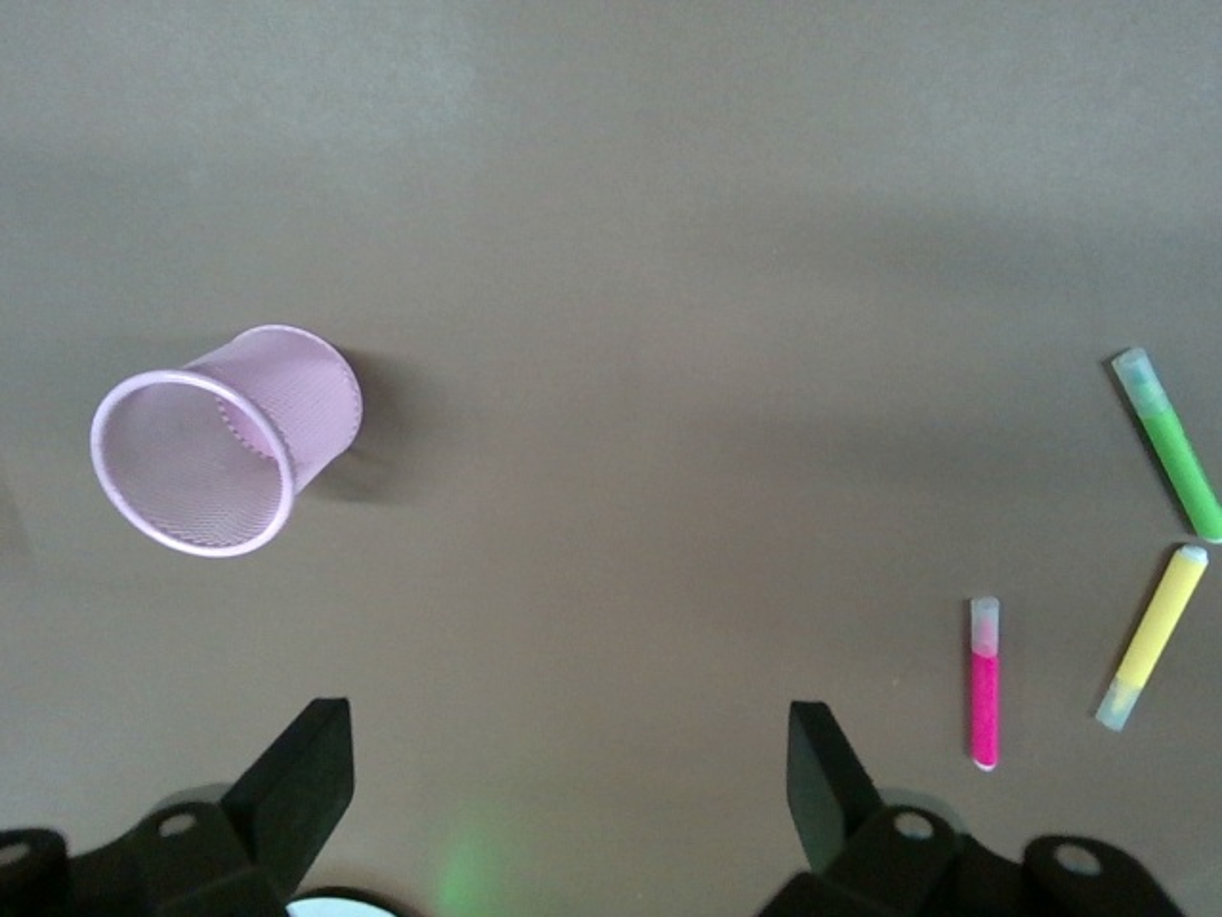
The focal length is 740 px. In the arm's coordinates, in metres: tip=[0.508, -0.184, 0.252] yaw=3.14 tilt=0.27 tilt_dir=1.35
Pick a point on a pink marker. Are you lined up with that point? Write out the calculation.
Pink marker: pixel (986, 610)
Where the gripper would land: (624, 416)
Offset right in the picture ≈ 0.216 m
Offset up in the picture ≈ -0.125 m
Picture right, in the arm's axes = (cos(yaw), sin(yaw)) = (cos(3.14), sin(3.14)) = (-1.000, 0.002)
Picture up, in the arm's axes = (-sin(yaw), cos(yaw)) = (-0.002, -1.000)
Move = offset right * picture right + offset up * picture up = 0.216 * (-1.000, 0.002) + (-0.125) * (-0.002, -1.000) = (-0.216, 0.125) m
Target = tip + move = (0.508, -0.184) + (-0.216, 0.125) = (0.292, -0.059) m
Length of the move = sqrt((-0.216)^2 + 0.125^2) = 0.250 m
Lined up (within 0.02 m)? 0.250 >= 0.02, so no
